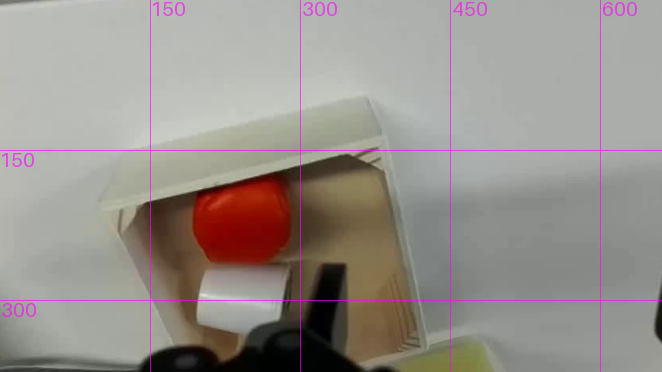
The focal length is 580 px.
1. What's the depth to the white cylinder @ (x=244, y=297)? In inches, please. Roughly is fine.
13 inches
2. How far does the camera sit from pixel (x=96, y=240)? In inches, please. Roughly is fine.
13 inches
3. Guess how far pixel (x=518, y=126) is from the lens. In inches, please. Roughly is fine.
13 inches
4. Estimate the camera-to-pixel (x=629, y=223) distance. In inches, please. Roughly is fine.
14 inches
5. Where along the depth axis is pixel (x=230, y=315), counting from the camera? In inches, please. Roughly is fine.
13 inches
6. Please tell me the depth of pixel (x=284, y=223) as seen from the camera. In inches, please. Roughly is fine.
12 inches
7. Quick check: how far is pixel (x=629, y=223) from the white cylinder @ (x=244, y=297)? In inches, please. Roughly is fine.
10 inches
